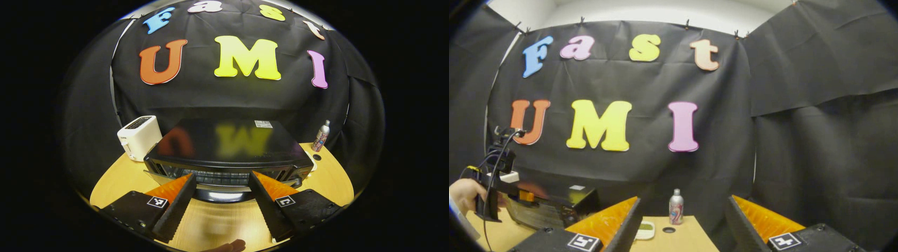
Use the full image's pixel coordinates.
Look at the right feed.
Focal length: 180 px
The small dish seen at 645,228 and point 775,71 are 44.1 inches apart.
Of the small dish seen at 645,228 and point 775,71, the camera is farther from point 775,71.
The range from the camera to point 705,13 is 59.4 inches.
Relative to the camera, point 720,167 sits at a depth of 37.4 inches.
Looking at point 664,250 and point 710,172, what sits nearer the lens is point 664,250.
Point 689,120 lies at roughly 37.7 inches from the camera.
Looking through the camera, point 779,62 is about 30.2 inches away.
